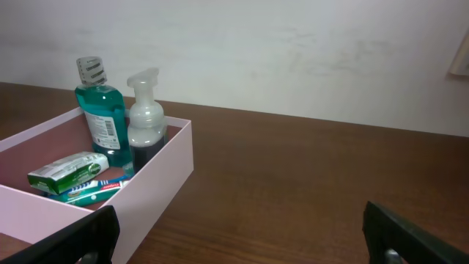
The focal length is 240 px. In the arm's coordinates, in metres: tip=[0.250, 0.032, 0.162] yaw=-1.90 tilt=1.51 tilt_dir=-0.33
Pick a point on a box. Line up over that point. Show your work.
Box: pixel (37, 215)
Spot straight below the gripper: below the image
Offset right in the image ~ -0.184 m
Offset up in the image ~ 0.093 m
Image right, in the arm's axes = (cos(yaw), sin(yaw)) = (cos(-1.90), sin(-1.90)) = (-0.323, -0.946)
Image up, in the arm's axes = (-sin(yaw), cos(yaw)) = (0.946, -0.323)
Move = offset right * image right + offset up * image up = -0.184 * (-0.323, -0.946) + 0.093 * (0.946, -0.323) = (0.147, 0.144) m
New position = tip + move = (0.250, 0.032) + (0.147, 0.144) = (0.397, 0.176) m
Distance to move = sqrt(0.147**2 + 0.144**2) = 0.206 m
Already lined up (within 0.02 m)? 0.206 >= 0.02, so no
